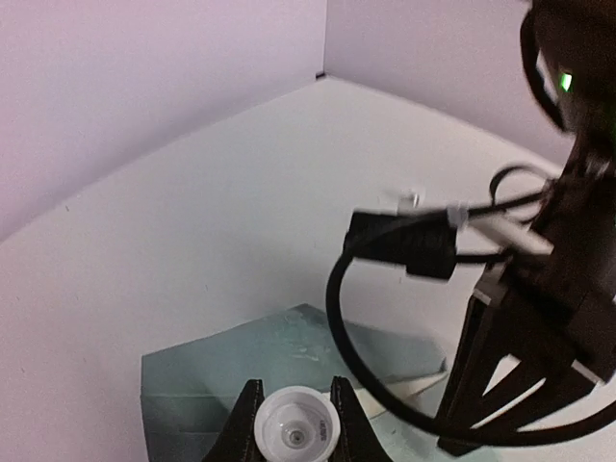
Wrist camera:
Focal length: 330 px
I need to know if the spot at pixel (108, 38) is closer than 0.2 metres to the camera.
nope
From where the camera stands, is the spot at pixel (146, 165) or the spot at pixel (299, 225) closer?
spot at pixel (299, 225)
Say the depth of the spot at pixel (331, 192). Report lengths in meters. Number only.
0.411
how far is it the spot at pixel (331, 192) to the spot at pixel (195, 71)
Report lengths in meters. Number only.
0.306
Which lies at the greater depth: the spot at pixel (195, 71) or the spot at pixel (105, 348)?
spot at pixel (195, 71)
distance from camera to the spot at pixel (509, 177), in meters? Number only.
0.470
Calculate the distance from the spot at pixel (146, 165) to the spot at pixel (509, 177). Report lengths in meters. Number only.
0.585
